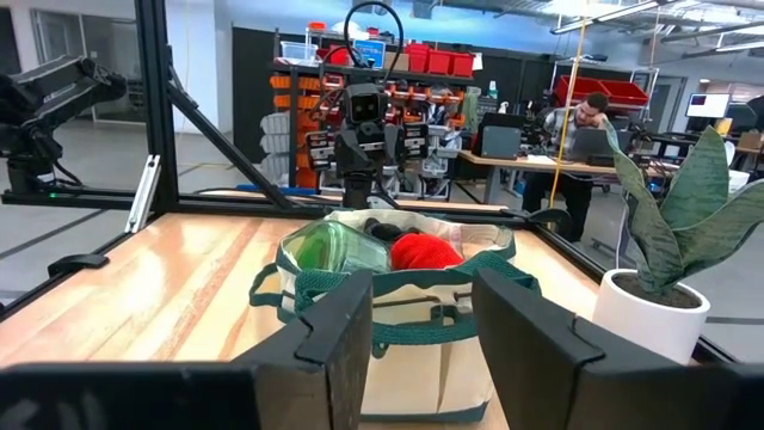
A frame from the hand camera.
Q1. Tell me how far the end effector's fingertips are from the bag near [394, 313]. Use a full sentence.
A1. The Euclidean distance from the gripper fingertips to the bag near [394, 313] is 154 millimeters.

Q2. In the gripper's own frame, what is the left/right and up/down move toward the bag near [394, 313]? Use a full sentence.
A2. To center the bag near [394, 313] on the tool axis, the gripper moves 4 millimeters left and 93 millimeters down.

